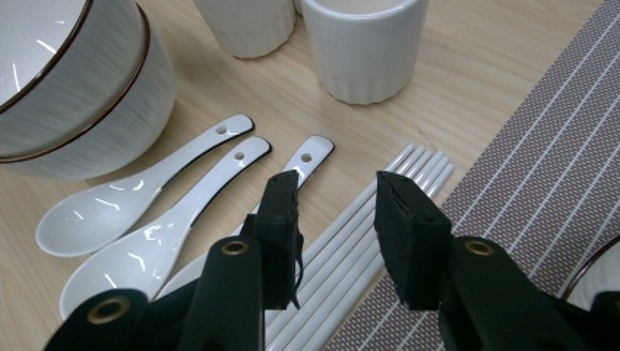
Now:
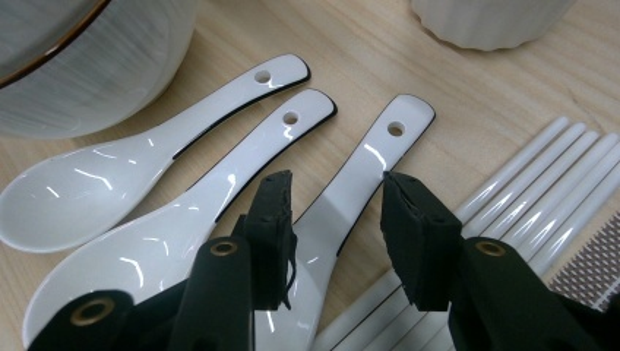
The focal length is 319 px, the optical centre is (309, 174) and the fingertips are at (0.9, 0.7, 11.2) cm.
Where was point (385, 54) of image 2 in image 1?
[304, 110]
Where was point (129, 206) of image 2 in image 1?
[130, 223]
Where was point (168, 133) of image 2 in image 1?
[158, 171]
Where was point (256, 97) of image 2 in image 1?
[218, 143]
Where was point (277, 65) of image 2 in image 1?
[231, 121]
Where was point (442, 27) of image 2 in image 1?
[335, 91]
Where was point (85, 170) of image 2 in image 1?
[102, 199]
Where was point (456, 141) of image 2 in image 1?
[349, 162]
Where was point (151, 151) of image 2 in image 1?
[147, 184]
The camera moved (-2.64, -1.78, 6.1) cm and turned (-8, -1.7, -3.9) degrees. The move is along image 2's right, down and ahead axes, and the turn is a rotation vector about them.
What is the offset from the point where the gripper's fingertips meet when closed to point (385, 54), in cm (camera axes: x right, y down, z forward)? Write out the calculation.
In image 1: (304, 110)
Lens distortion: small
Without the rotation = (304, 110) rotated by (8, 1.7, 3.9) degrees = (320, 62)
Disparity in x = 320 - 385 = -65 px
Pixels from centre = 320 - 309 = 11 px
Depth = (focal length * move right - pixels from centre * move ahead) / disparity = (319 * (-2.64) - 11 * 6.1) / (-65) = (-842.16 - 67.1) / (-65) = -909.26 / (-65) = 14.0 cm
Right of the camera = (x - centre x) * depth / focal length = (385 - 309) * 14.0 / 319 = 3.3 cm
Down from the camera = (y - centre y) * depth / focal length = (54 - 174) * 14.0 / 319 = -5.3 cm
Offset = (right, down, depth) - fingertips = (3.3, -5.3, 14.0) - (0.9, 0.7, 11.2) = (2.4, -6.0, 2.8) cm
Between the fingers? no
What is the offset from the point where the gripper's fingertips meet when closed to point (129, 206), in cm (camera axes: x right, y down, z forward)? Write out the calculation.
In image 1: (130, 223)
Lens distortion: small
Without the rotation = (130, 223) rotated by (8, 1.7, 3.9) degrees = (142, 166)
Disparity in y = 166 - 206 = -40 px
Pixels from centre = 166 - 174 = -8 px
Depth = (focal length * move down - pixels from centre * move ahead) / disparity = (319 * (-1.78) - (-8) * 6.1) / (-40) = (-567.82 - (-48.8)) / (-40) = -519.02 / (-40) = 13.0 cm
Right of the camera = (x - centre x) * depth / focal length = (129 - 309) * 13.0 / 319 = -7.3 cm
Down from the camera = (y - centre y) * depth / focal length = (206 - 174) * 13.0 / 319 = 1.3 cm
Offset = (right, down, depth) - fingertips = (-7.3, 1.3, 13.0) - (0.9, 0.7, 11.2) = (-8.2, 0.6, 1.8) cm
Between the fingers? no
